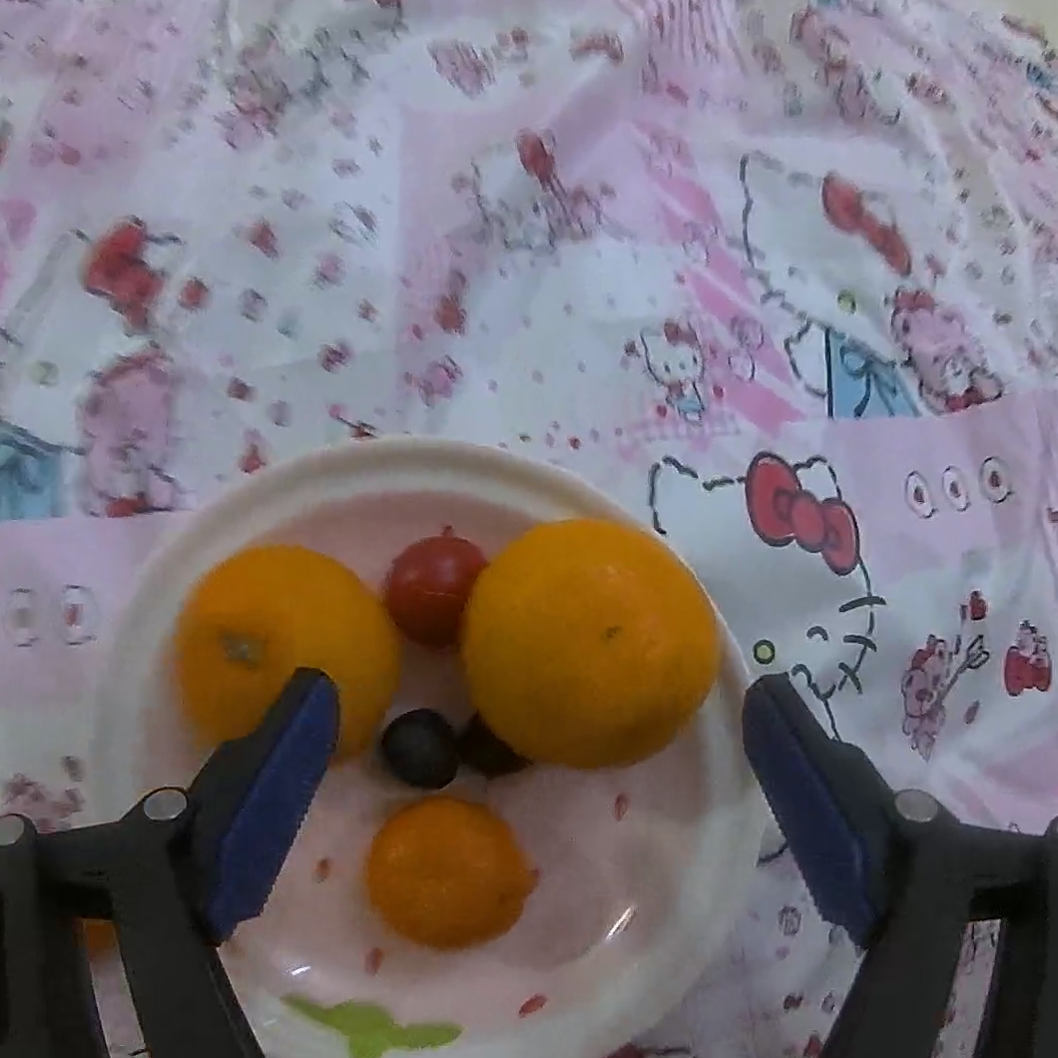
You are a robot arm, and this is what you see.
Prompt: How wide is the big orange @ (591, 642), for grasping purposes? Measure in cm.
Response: My estimate is 6.2 cm.

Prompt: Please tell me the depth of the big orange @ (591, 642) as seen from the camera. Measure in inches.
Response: 5.3 in, roughly.

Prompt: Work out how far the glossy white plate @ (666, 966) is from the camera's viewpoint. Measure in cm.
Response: Looks like 14.0 cm.

